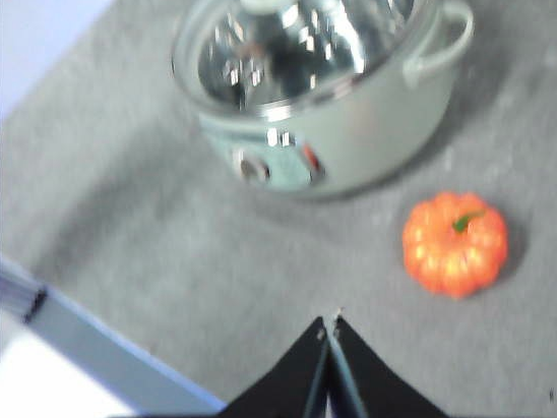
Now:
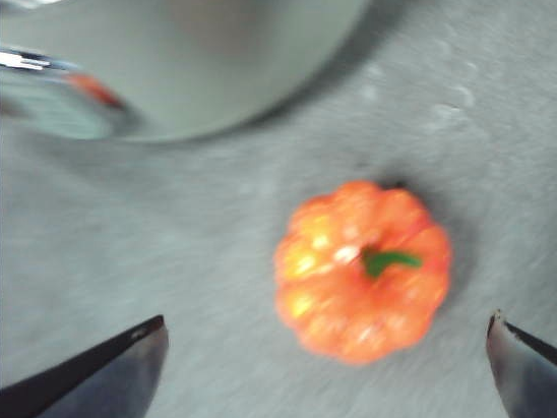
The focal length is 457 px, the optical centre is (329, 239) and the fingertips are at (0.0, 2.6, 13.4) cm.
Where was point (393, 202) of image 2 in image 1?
[467, 199]
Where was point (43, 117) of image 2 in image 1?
[276, 175]
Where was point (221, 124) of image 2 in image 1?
[364, 178]
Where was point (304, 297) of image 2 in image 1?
[420, 248]
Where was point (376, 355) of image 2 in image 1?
[465, 281]
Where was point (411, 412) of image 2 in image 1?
[493, 334]
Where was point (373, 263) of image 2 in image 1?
[458, 226]
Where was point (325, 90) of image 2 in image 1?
[420, 164]
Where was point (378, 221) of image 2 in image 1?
[459, 207]
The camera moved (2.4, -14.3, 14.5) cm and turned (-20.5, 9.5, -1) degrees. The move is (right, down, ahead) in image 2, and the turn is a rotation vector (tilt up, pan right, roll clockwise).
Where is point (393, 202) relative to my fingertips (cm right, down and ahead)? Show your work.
Match in image 1: (467, 199)
Lens distortion: small
Without the rotation = (467, 199) rotated by (20.5, -9.5, 1) degrees = (399, 28)
Shift in y = 28 - 202 = -174 px
Pixels from centre = 28 - 239 = -211 px
Depth = (focal length × move down - pixels from centre × move ahead) / shift = (457 × (-14.3) - (-211) × 14.5) / (-174) = (-6535.1 - (-3059.5)) / (-174) = -3475.6 / (-174) = 20.0 cm
Right of the camera = (x - centre x) × depth / focal length = (393 - 329) × 20.0 / 457 = 2.8 cm
Down from the camera = (y - centre y) × depth / focal length = (202 - 239) × 20.0 / 457 = -1.6 cm
Offset = (right, down, depth) - fingertips = (2.8, -1.6, 20.0) - (0.0, 2.6, 13.4) = (2.8, -4.2, 6.6) cm
Would closing now pinch that exact spot? no
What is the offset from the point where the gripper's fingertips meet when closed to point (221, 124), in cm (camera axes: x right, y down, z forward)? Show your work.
Match in image 1: (364, 178)
Lens distortion: small
Without the rotation = (364, 178) rotated by (20.5, -9.5, 1) degrees = (290, -6)
Shift in y = -6 - 124 = -130 px
Pixels from centre = -6 - 239 = -245 px
Depth = (focal length × move down - pixels from centre × move ahead) / shift = (457 × (-14.3) - (-245) × 14.5) / (-130) = (-6535.1 - (-3552.5)) / (-130) = -2982.6 / (-130) = 22.9 cm
Right of the camera = (x - centre x) × depth / focal length = (221 - 329) × 22.9 / 457 = -5.4 cm
Down from the camera = (y - centre y) × depth / focal length = (124 - 239) × 22.9 / 457 = -5.8 cm
Offset = (right, down, depth) - fingertips = (-5.4, -5.8, 22.9) - (0.0, 2.6, 13.4) = (-5.4, -8.4, 9.5) cm
Would closing now pinch that exact spot? no
